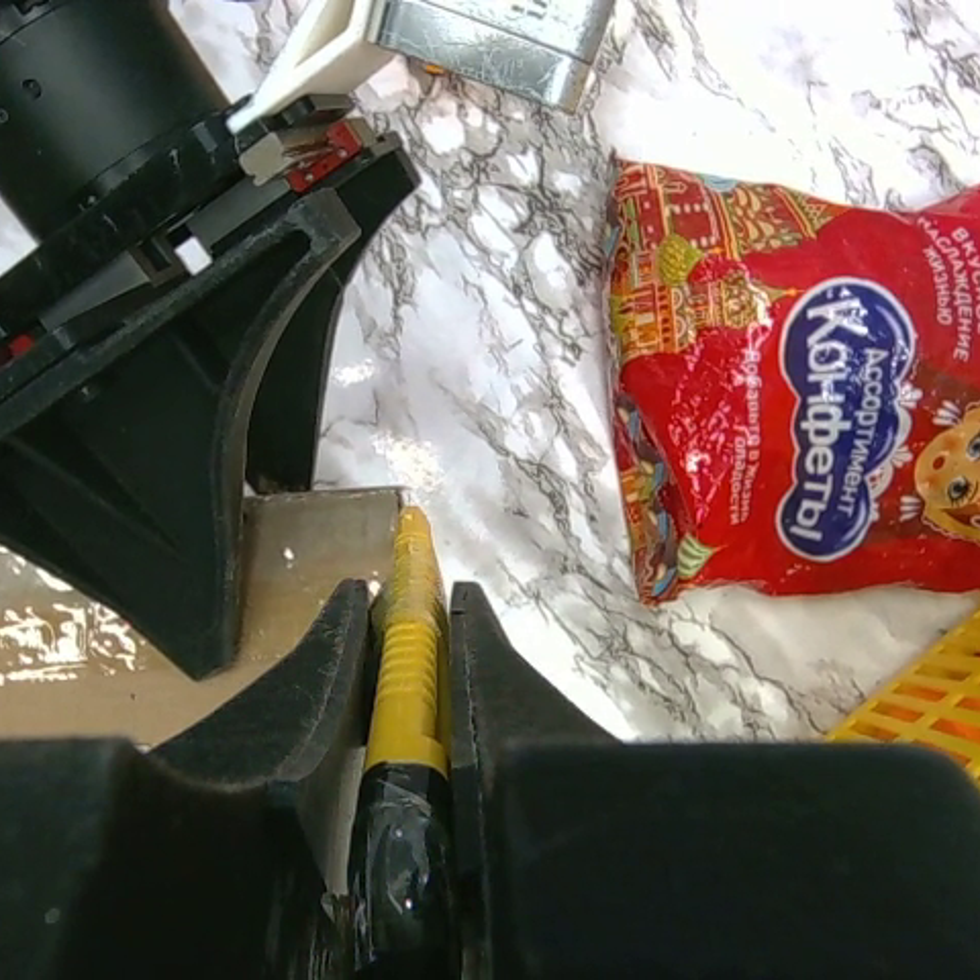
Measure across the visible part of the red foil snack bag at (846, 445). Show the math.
Physical size: about 17.6 cm
Edge pixels: (840, 207), (851, 589)
Apparent size = sqrt((851 - 840)^2 + (589 - 207)^2) = 382 px
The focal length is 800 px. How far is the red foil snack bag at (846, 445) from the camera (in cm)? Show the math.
Depth = focal length * physical size / apparent size = 800 * 17.6 / 382 = 36.9 cm
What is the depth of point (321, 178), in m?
0.189
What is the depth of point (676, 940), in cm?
3.0
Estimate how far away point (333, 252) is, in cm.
14.2
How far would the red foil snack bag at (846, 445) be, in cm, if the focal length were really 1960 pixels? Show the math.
Depth = focal length * physical size / apparent size = 1960 * 17.6 / 382 = 90.3 cm
